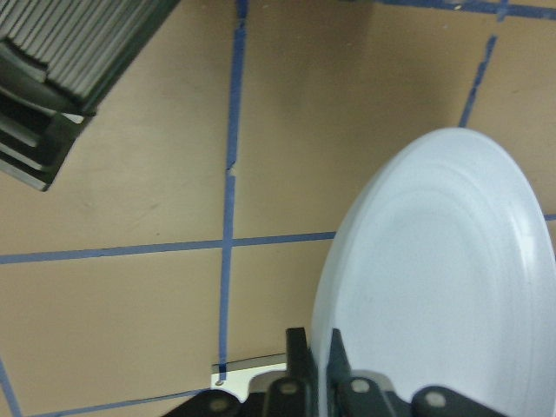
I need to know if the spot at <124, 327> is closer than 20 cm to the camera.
No
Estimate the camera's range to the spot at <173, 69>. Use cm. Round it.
33 cm
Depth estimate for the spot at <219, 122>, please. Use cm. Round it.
36 cm
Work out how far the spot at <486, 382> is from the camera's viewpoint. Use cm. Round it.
23 cm
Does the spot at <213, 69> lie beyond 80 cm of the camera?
No
